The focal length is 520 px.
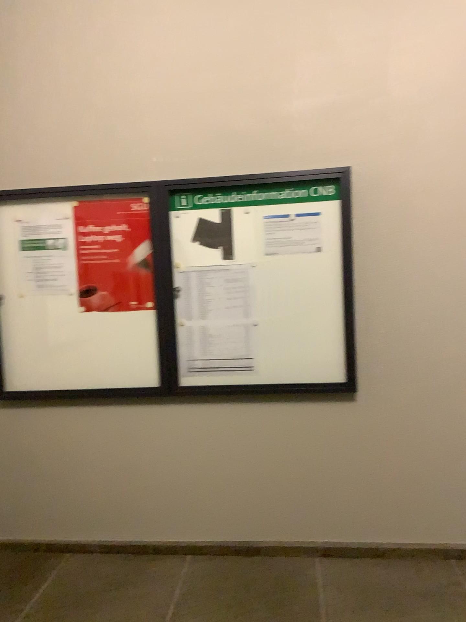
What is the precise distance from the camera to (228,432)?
2.74 meters

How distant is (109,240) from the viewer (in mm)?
2729

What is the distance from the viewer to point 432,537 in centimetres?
267

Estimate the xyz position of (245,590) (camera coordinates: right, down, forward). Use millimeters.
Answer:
(62, 1349, 2432)

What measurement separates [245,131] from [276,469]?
5.78 ft

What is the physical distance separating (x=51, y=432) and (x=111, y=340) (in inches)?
24.5

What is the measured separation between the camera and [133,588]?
2.49 meters

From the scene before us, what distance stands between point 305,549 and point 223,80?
2458 mm

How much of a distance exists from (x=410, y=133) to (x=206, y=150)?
1.02m

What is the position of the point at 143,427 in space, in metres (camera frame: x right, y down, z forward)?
(-0.48, 0.67, 2.79)

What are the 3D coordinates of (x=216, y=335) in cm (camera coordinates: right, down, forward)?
(-8, 16, 270)

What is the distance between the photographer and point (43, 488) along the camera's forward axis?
286cm

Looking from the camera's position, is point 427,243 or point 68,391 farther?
point 68,391

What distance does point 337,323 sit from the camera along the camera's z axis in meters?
2.61

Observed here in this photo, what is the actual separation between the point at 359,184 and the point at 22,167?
1.77m

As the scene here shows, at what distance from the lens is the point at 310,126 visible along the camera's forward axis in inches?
102

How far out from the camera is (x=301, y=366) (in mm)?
2674

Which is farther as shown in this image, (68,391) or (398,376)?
(68,391)

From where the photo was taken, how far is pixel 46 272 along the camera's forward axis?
2.78 metres

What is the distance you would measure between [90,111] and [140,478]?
1.97 meters
